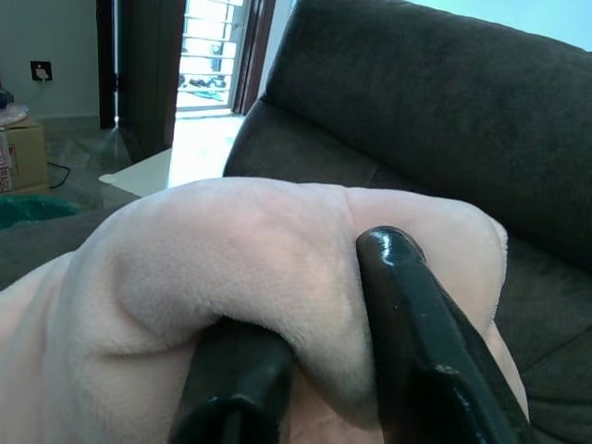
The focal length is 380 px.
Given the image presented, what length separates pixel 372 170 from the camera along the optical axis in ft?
1.706

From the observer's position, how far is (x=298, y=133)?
574 mm

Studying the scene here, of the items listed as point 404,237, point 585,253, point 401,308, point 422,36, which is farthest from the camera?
point 422,36

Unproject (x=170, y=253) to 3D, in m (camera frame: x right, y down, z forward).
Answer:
(-0.021, 0.007, 0.063)

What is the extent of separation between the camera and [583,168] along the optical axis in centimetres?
38.3

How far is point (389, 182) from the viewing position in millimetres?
508

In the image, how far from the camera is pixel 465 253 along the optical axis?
96mm

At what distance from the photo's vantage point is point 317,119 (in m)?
0.555

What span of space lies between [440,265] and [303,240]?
4.5 centimetres

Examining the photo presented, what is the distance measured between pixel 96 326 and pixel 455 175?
45.4 cm

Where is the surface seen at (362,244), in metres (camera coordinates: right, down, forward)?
(0.015, 0.007, 0.084)

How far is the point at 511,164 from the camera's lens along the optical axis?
415mm

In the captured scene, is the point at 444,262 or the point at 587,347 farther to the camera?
the point at 587,347

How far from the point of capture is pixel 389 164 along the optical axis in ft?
1.666

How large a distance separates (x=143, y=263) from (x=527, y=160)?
0.447 m

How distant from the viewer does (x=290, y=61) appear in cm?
56.4

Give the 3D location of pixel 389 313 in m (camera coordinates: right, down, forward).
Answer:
(0.016, 0.017, 0.062)

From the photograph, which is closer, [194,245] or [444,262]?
[194,245]

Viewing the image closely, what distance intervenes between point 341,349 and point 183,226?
0.113ft

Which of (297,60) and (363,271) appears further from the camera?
(297,60)

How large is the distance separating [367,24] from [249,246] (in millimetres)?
513

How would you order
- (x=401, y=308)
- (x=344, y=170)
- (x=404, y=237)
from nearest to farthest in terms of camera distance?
1. (x=401, y=308)
2. (x=404, y=237)
3. (x=344, y=170)
